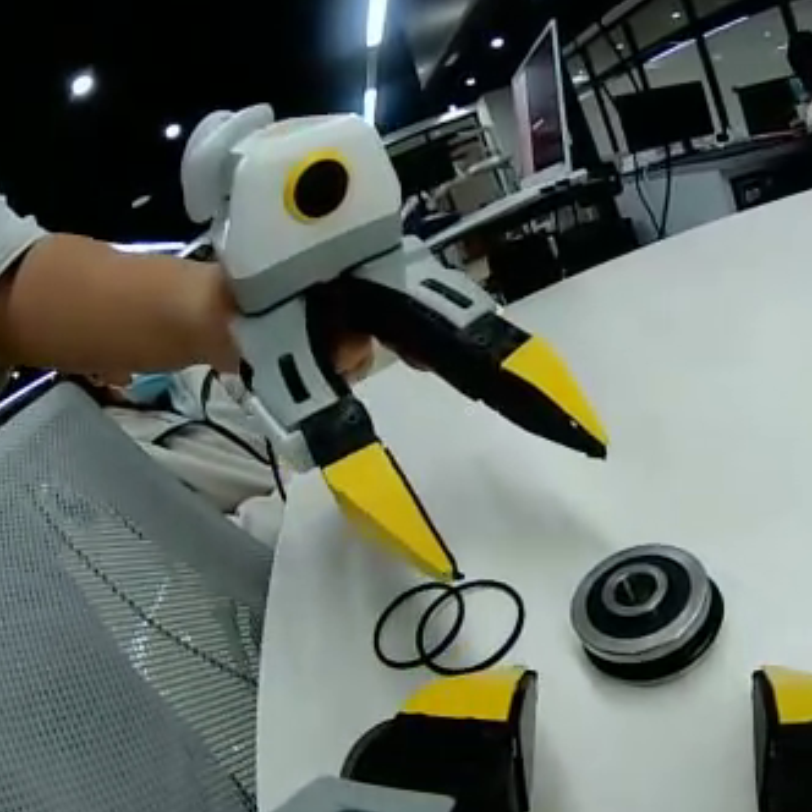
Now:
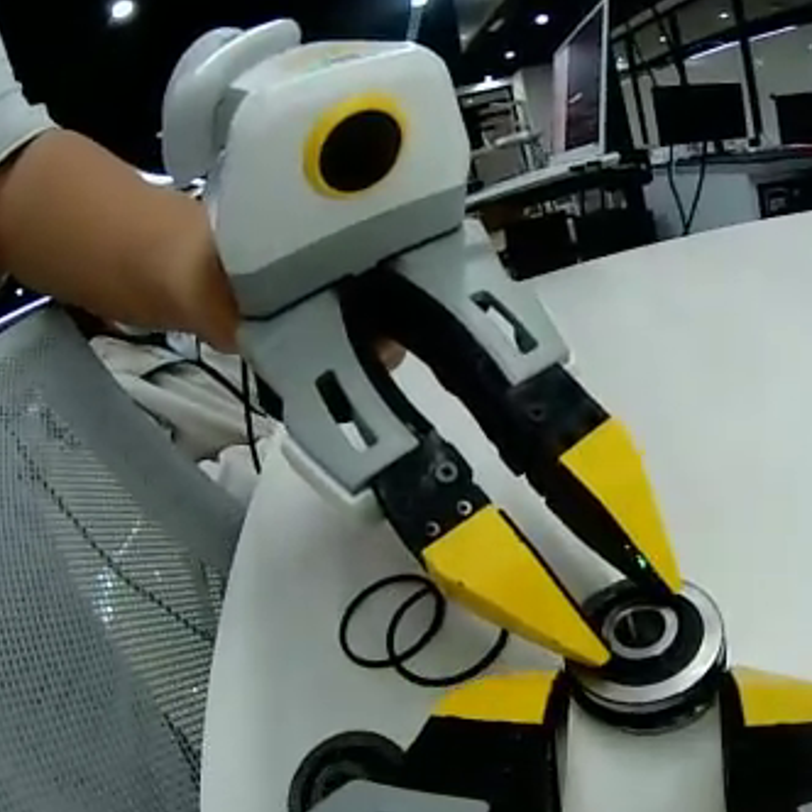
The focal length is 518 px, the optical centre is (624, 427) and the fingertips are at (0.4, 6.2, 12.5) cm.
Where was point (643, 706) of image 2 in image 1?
[641, 655]
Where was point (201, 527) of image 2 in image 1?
[231, 575]
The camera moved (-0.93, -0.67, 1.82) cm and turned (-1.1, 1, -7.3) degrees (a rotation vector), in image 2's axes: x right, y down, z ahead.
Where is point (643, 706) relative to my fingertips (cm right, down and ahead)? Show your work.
Match in image 1: (641, 655)
Lens distortion: too large to triangulate
Depth: about 10.8 cm
Right of the camera: about 0.5 cm
Down from the camera: about 6.5 cm
Offset = (right, down, depth) - fingertips = (0.5, 6.5, 10.8) - (0.4, 6.2, 12.5) = (0.1, 0.3, -1.7) cm
Is that point where the fingertips would close? yes
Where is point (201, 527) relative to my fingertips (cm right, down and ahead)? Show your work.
Match in image 1: (231, 575)
Lens distortion: too large to triangulate
Depth: about 21.7 cm
Right of the camera: about -24.0 cm
Down from the camera: about 5.6 cm
Offset = (right, down, depth) - fingertips = (-24.0, 5.6, 21.7) - (0.4, 6.2, 12.5) = (-24.4, -0.6, 9.2) cm
Is that point where the fingertips would close? no
